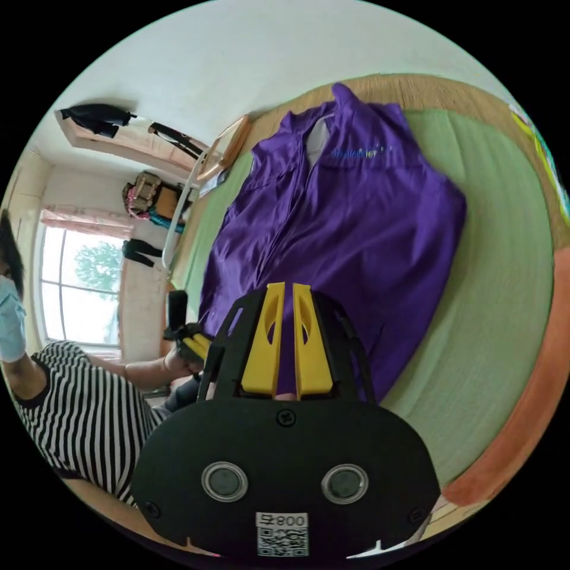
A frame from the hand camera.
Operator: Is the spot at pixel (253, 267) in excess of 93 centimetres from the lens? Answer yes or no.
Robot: No
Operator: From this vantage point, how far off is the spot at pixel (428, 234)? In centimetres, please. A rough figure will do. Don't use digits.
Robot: Eighteen centimetres
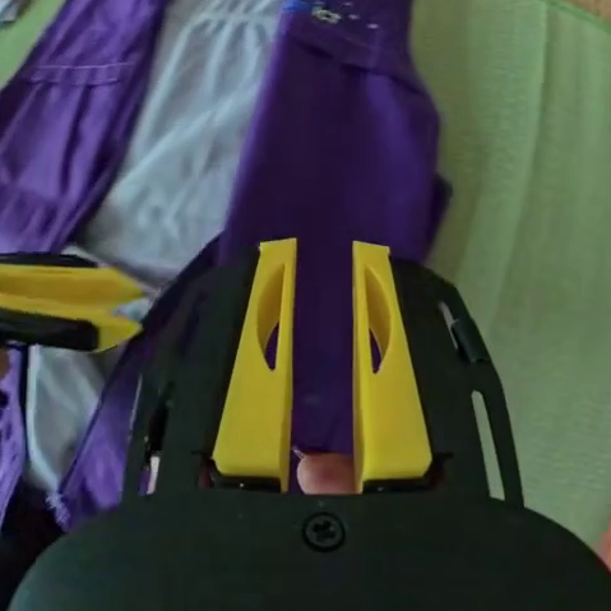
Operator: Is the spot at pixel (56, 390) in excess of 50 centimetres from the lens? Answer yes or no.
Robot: No
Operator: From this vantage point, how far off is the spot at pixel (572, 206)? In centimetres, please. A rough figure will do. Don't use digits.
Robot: Twenty-five centimetres
